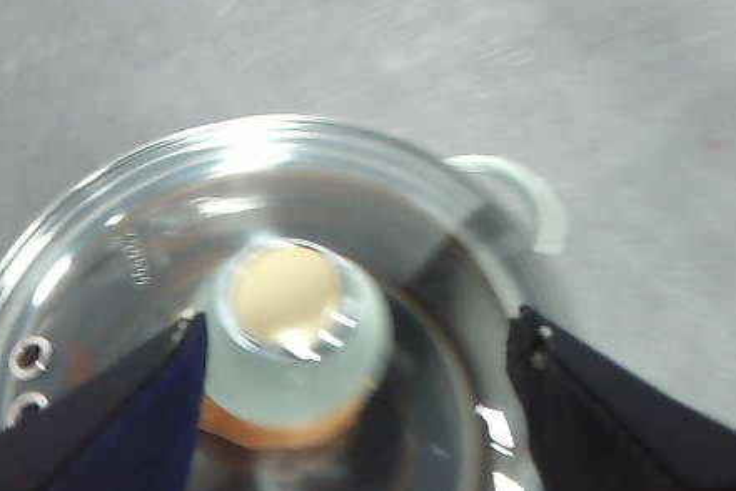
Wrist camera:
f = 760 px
In this wrist-cam shot, is the lid @ 131,263 on the left or the right side of the fingers?
=> left
how far do the fingers have to go forward to get to the lid @ 131,263
Give it in cm. Round it. Spell it out.
=> nineteen centimetres
Need to know: does aligning with the knob @ 296,333 require a leftward move of the jaws?
=> yes
Approach-axis distance from fingertips to the knob @ 296,333, please. Give it in cm. Round it. Spell it out.
=> nine centimetres
